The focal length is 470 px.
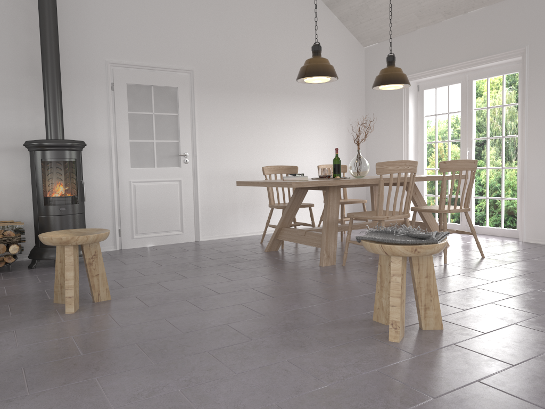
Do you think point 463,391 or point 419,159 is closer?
point 463,391

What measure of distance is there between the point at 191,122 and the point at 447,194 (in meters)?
3.42

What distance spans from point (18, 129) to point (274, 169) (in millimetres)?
2714

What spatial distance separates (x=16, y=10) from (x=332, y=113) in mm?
4051

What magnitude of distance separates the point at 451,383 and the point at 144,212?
4236 millimetres

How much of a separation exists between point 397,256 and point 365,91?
521cm

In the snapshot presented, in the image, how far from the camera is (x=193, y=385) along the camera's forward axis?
1.89m

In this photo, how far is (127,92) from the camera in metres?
5.29

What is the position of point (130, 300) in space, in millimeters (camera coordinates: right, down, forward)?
(-958, 645, 3186)

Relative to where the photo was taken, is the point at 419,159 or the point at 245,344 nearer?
the point at 245,344

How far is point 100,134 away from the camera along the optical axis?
5.14 metres

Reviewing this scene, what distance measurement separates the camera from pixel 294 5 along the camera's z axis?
251 inches

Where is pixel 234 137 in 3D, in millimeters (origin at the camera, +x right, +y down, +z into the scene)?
(-477, -855, 5995)

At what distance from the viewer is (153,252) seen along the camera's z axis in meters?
5.05

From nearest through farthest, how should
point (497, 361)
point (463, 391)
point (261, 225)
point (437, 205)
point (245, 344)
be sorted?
1. point (463, 391)
2. point (497, 361)
3. point (245, 344)
4. point (437, 205)
5. point (261, 225)

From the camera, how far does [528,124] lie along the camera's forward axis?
5035 mm

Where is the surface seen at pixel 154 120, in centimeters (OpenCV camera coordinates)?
(-137, -97, 546)

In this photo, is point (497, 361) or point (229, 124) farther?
point (229, 124)

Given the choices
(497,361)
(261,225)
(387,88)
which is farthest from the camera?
(261,225)

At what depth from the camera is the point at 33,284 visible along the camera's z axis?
3728mm

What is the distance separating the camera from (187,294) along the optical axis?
3286 mm

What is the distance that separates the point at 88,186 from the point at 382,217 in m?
3.17

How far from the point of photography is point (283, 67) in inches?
249
